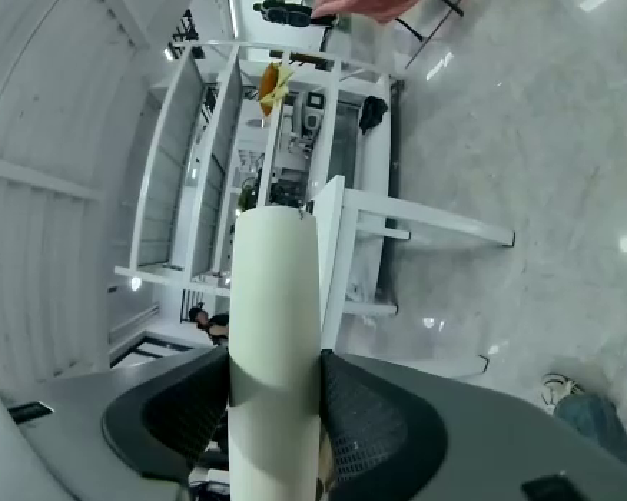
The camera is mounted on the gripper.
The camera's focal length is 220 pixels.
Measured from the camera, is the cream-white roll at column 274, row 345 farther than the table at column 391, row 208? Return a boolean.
false
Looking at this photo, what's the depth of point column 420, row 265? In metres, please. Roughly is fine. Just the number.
1.20
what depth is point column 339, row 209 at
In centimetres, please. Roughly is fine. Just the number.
51
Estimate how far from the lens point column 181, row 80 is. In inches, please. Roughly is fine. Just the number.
45
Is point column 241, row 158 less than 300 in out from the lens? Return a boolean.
true
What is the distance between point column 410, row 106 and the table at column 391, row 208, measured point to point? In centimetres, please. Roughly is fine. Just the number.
135
